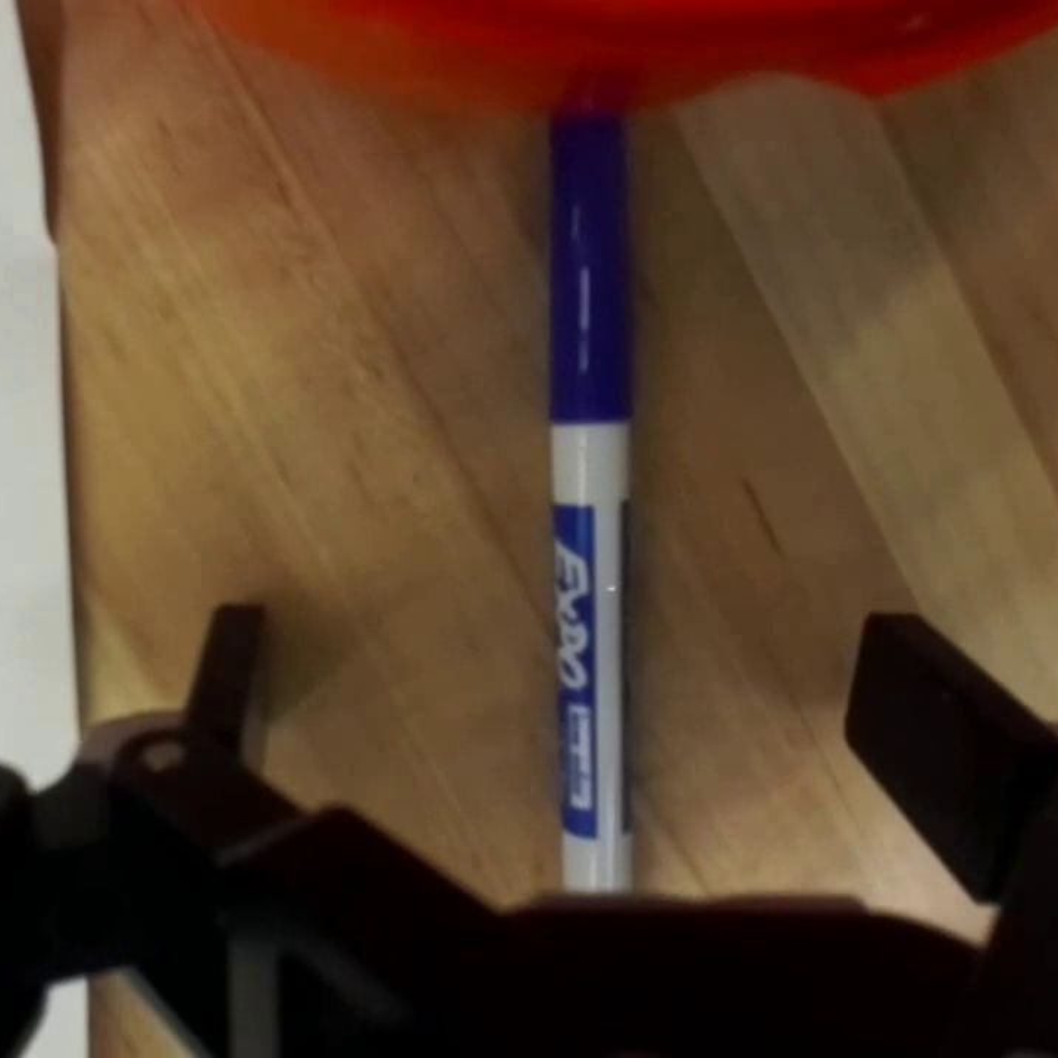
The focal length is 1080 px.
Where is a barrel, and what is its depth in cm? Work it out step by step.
Location: (610, 648)
Opposite edges: (552, 502), (626, 502)
Apparent span = 626 - 552 = 74 px
Actual span ≈ 1.1 cm
Distance = focal length · actual span / apparent span = 1080 · 1.1 / 74 = 16.1 cm
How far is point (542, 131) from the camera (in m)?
0.156
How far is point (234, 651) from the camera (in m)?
0.138
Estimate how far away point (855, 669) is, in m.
0.168
